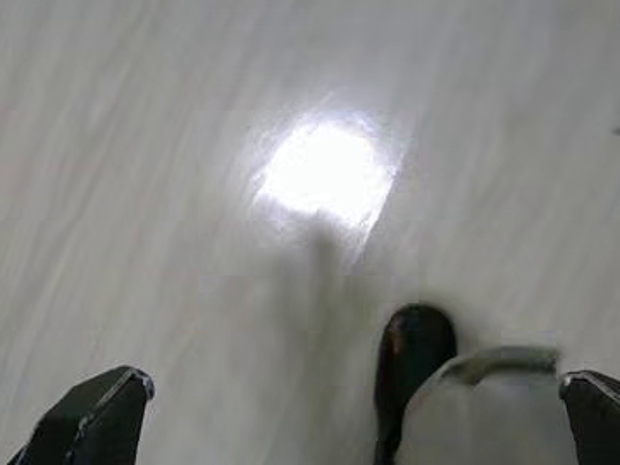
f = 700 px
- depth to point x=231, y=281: 642 millimetres
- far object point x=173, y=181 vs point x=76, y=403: Point x=173, y=181
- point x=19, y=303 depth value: 651 millimetres
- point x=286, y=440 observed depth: 646 millimetres
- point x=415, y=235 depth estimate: 635 millimetres
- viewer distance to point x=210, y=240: 642 millimetres
